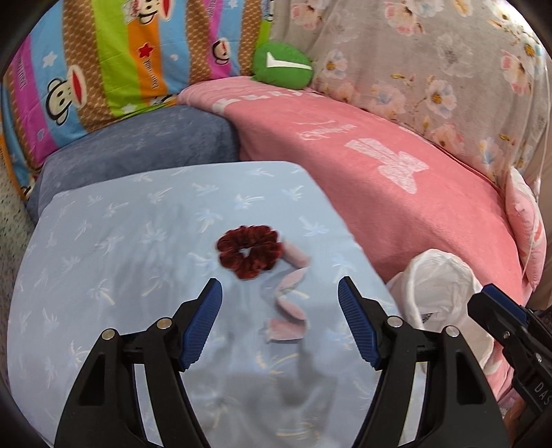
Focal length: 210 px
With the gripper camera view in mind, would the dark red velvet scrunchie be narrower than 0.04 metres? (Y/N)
N
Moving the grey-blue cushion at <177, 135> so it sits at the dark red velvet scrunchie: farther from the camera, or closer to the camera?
closer
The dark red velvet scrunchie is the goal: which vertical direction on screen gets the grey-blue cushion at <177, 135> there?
down
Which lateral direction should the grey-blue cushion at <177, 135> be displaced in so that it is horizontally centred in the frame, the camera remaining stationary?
right
